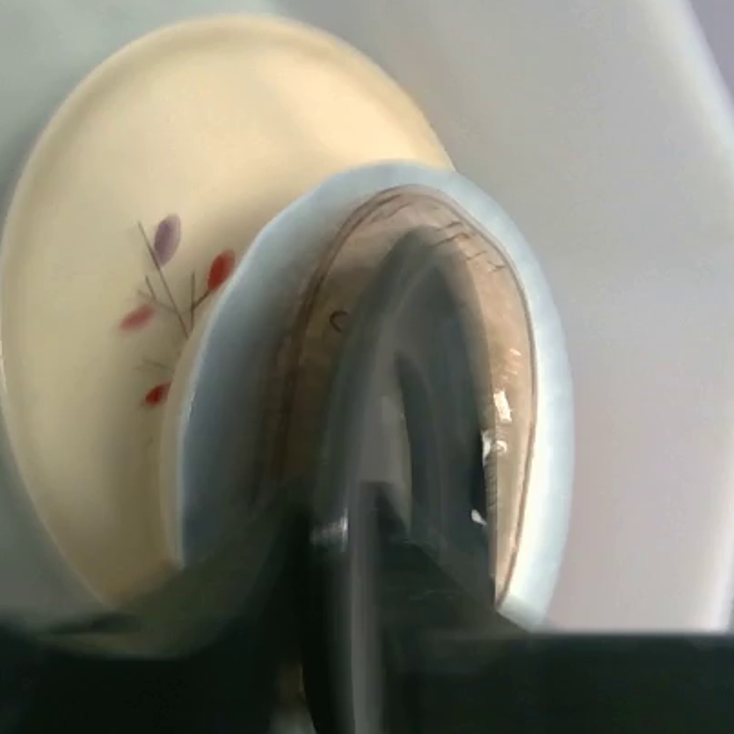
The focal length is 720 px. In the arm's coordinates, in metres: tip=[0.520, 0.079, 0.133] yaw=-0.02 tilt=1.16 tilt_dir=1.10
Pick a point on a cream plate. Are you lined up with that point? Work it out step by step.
Cream plate: pixel (215, 119)
Where the gripper would land if lowered vertically: (154, 486)
Error right in the picture ≈ 0.013 m
Error up in the picture ≈ 0.112 m
Picture right, in the arm's axes = (cos(yaw), sin(yaw)) = (cos(-0.02), sin(-0.02)) = (1.000, -0.020)
Picture up, in the arm's axes = (-sin(yaw), cos(yaw)) = (0.020, 1.000)
Move = error right · picture right + error up · picture up = 0.013 · (1.000, -0.020) + 0.112 · (0.020, 1.000) = (0.015, 0.112) m
Goal = tip + move = (0.520, 0.079) + (0.015, 0.112) = (0.535, 0.191) m
Length of the move = √(0.015² + 0.112²) = 0.113 m
Lined up (within 0.02 m)? 0.113 ≥ 0.02, so no
